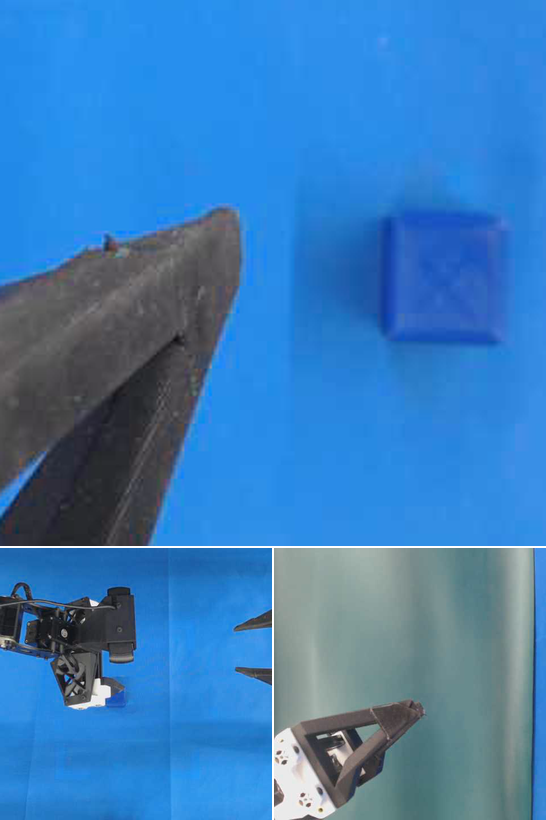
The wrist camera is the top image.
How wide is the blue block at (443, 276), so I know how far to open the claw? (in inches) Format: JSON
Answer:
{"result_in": 1.5}
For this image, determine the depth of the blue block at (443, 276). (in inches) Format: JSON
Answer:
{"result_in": 12.9}
